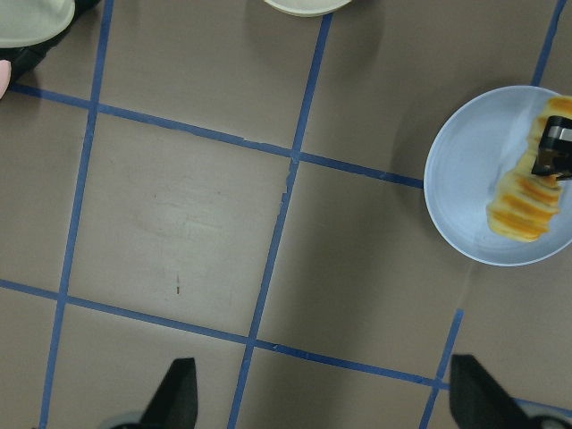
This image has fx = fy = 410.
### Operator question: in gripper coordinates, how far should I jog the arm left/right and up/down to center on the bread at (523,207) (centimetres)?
right 22.3 centimetres and up 3.9 centimetres

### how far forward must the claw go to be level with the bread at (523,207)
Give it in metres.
about 0.258 metres

